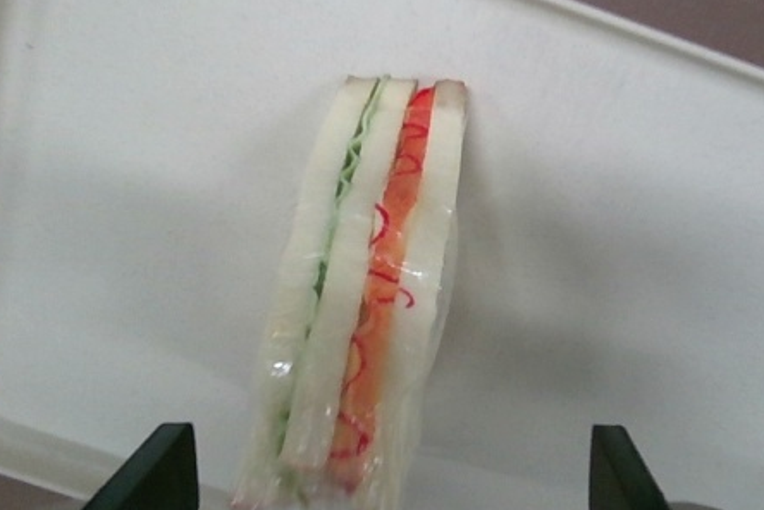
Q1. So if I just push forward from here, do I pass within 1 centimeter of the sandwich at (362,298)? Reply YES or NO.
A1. NO

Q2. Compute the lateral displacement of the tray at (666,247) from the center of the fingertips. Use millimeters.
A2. right 97 millimeters

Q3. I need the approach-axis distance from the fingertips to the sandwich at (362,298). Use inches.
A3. 1.6 inches

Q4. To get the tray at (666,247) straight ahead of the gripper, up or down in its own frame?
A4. up

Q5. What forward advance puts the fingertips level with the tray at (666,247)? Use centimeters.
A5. 10.1 centimeters

